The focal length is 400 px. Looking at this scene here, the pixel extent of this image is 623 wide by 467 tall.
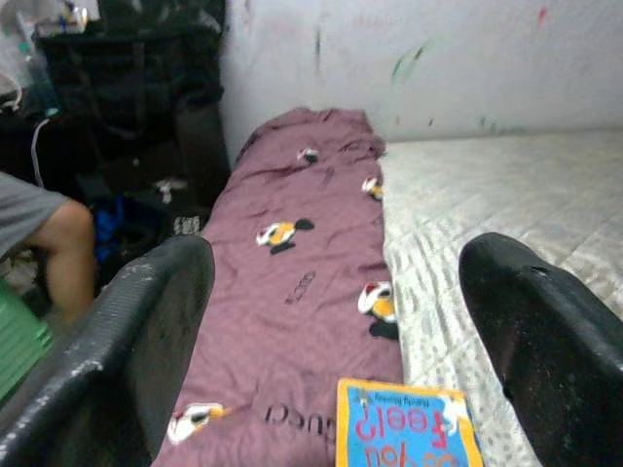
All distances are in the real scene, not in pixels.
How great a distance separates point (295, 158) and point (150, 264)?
1.14 metres

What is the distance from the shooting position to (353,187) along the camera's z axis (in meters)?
1.05

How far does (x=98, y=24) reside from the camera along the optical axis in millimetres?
1309

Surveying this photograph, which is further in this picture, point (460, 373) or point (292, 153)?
point (292, 153)

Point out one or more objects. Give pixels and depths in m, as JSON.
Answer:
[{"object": "book", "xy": [405, 426], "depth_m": 0.438}, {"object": "blanket", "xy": [292, 253], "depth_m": 0.801}]

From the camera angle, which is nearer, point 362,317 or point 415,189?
point 362,317

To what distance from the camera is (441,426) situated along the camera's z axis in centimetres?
44.0

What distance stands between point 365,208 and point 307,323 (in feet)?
1.34

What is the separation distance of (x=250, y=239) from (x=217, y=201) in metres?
0.27

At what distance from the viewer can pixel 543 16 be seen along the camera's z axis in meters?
1.23

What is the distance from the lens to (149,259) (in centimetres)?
7.9

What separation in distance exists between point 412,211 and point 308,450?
65.2 cm

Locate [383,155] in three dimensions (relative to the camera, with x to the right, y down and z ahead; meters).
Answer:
(0.231, -0.258, 1.322)

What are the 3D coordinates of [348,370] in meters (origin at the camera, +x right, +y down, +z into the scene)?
(0.045, 0.180, 0.520)

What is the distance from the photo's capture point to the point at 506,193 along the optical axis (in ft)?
3.26

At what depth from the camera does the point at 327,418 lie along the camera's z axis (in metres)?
0.44

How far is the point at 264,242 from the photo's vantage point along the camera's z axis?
854 mm
